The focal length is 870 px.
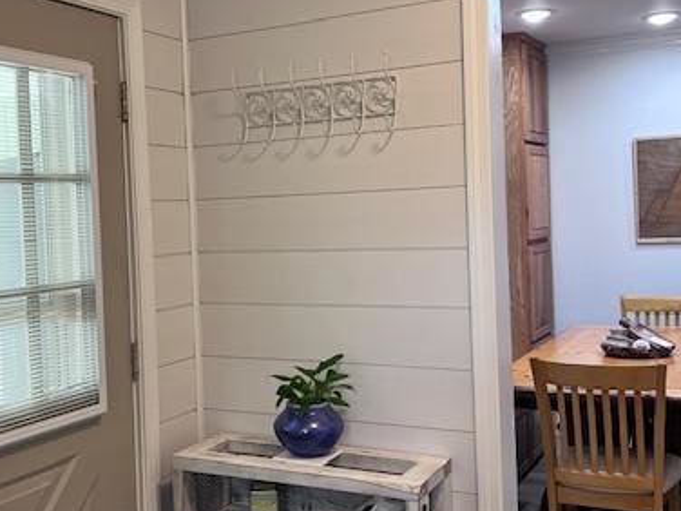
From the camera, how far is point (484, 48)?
2397 millimetres

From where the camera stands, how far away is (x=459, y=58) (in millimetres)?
2417

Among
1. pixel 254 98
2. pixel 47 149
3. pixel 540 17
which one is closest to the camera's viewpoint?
pixel 47 149

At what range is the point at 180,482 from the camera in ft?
8.36

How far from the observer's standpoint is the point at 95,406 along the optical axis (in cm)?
239

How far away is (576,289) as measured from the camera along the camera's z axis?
568 centimetres

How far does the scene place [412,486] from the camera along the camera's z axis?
89.9 inches

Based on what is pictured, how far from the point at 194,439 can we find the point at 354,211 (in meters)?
0.91

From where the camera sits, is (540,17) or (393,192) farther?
(540,17)

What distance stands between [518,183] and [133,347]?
2.96 m

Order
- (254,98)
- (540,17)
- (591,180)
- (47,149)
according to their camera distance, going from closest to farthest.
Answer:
(47,149) < (254,98) < (540,17) < (591,180)

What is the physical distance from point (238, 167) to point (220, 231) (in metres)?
0.21

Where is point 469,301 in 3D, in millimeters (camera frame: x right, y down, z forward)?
(358, 128, 2444)

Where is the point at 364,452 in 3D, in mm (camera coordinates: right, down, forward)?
(70, 577, 2575)

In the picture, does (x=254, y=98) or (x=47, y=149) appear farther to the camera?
(x=254, y=98)

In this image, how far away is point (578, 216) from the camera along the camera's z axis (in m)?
5.64

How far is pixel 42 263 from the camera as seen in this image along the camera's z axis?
2.22 meters

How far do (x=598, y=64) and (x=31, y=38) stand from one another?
13.7ft

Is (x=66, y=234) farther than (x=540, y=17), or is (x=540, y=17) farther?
(x=540, y=17)

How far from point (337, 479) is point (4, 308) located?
0.98 m

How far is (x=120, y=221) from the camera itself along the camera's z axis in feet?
8.15

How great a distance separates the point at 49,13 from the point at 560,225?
4097 mm

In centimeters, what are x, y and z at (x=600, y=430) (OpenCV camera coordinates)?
(102, 69, 350)
